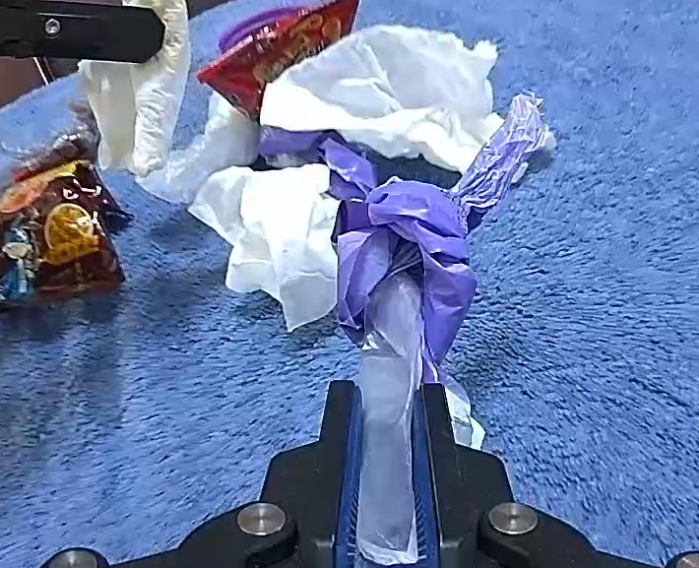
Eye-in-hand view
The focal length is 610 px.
(1) I'm wondering how far the surface at 635,37 is from the knotted purple plastic bag near 407,242.
Solution: roughly 11.7 inches
(2) whether the surface at 54,545 is farther from the viewer than the knotted purple plastic bag near 407,242
True or false?
Solution: true
(3) Is the surface at 49,272 in front of the surface at 603,490, as seen from the camera? True or false?
Solution: false
(4) Can you see whether the surface at 594,314 or the surface at 45,300 is farther from the camera?
Solution: the surface at 45,300
(5) Estimate depth: the surface at 256,47.
Solution: roughly 10.6 inches
(6) Taking 20 inches as the threshold, is the surface at 635,37 beyond it from the camera? True or false?
Solution: false
(7) how far is it the surface at 45,300 to the surface at 603,490
Solution: roughly 9.8 inches
